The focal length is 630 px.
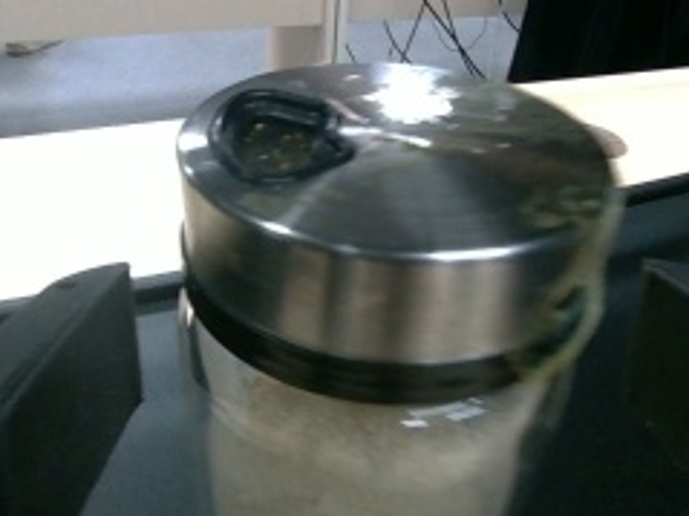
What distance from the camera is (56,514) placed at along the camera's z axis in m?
0.073

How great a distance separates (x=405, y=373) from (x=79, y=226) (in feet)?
0.779

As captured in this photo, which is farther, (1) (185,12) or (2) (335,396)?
(1) (185,12)

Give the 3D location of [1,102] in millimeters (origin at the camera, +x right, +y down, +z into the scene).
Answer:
(-978, -444, 1753)

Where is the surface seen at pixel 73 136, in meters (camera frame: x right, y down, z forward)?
(-0.157, -0.070, 0.358)

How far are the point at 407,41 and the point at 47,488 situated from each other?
1.745m

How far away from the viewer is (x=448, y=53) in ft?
5.713

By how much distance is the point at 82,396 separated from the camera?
80 millimetres

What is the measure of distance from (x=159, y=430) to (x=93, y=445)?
11.4 centimetres

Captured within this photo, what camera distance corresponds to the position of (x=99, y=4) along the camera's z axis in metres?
1.439

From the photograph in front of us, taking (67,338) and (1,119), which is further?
(1,119)

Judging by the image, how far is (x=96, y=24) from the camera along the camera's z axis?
4.802 ft

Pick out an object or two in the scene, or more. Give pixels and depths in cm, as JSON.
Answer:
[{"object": "steel-lidded jar", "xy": [393, 321], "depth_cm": 8.3}]

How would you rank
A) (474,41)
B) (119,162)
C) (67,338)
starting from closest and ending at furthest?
(67,338), (119,162), (474,41)

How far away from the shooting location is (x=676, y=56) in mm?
1261

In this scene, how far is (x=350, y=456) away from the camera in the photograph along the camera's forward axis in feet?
0.311

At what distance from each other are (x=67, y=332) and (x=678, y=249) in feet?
0.936

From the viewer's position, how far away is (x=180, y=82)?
1.943 metres
